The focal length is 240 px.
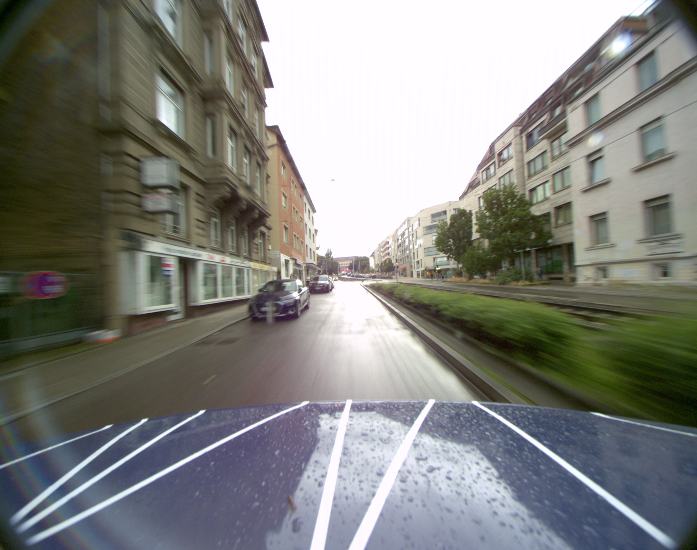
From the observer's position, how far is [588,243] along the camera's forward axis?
1746cm

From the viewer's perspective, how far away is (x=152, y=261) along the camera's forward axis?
6822 mm

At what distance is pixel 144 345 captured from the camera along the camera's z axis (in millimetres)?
6136

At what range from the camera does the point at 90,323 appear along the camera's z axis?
20.6ft

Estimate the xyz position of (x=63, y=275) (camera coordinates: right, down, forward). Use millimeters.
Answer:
(-7356, -61, 6292)

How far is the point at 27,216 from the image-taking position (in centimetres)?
638

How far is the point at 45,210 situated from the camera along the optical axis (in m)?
6.39

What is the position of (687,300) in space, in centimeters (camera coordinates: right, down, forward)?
(1587, 108, 1152)

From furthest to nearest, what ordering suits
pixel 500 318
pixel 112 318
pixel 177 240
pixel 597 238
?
pixel 597 238 → pixel 177 240 → pixel 112 318 → pixel 500 318

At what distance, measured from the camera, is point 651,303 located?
38.9ft

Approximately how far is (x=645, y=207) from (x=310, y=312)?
20002mm

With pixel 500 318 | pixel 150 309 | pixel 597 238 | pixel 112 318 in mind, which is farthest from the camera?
pixel 597 238

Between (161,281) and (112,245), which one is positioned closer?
(112,245)

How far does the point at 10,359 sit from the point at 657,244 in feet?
83.3

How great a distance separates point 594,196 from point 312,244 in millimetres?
31891

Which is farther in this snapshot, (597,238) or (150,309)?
(597,238)

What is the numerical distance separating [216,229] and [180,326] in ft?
16.6

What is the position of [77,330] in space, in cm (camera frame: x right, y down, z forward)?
(-690, 133, 620)

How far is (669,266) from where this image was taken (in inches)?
516

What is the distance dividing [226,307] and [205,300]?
4.82 ft

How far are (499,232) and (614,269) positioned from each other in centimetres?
1056

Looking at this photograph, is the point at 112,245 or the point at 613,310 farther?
the point at 613,310

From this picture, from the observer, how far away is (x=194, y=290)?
8.72 meters
